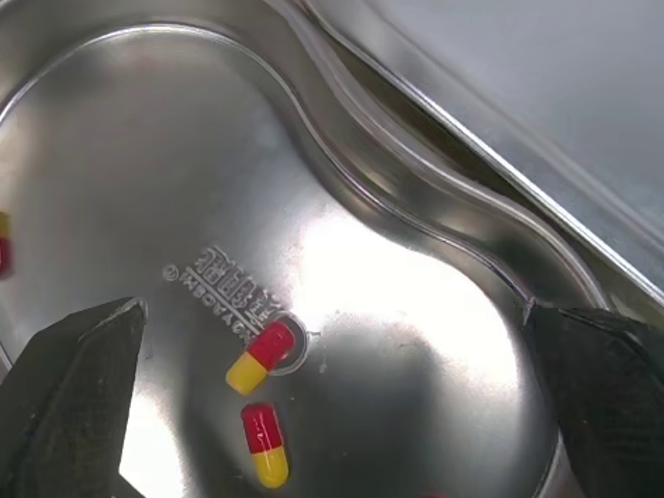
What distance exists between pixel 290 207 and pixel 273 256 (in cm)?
1.4

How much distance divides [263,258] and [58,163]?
0.061 metres

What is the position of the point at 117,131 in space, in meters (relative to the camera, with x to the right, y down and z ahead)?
(-0.058, -0.032, 0.146)

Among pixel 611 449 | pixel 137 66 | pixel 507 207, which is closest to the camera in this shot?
pixel 611 449

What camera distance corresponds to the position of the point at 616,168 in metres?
0.155

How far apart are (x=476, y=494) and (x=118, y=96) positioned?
13.5 cm

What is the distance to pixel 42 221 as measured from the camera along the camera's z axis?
13.9cm

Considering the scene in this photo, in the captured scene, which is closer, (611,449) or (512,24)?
(611,449)

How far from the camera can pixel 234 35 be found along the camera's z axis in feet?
0.481

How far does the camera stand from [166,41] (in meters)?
0.150

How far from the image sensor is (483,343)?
13.4 centimetres

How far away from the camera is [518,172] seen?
0.408ft

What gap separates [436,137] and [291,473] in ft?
0.275

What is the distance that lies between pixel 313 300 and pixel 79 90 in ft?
0.282

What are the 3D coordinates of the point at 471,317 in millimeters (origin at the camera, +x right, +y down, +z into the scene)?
(34, 16, 136)

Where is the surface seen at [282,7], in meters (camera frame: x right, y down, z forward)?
(-0.012, -0.057, 0.132)

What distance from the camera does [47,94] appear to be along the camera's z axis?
146mm

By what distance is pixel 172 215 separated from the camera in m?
0.143

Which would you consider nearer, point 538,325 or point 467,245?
point 538,325

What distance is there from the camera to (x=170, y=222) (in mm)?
142

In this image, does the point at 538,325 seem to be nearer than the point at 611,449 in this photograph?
No

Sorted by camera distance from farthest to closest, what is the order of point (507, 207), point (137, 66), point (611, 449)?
1. point (137, 66)
2. point (507, 207)
3. point (611, 449)

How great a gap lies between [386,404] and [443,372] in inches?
0.62
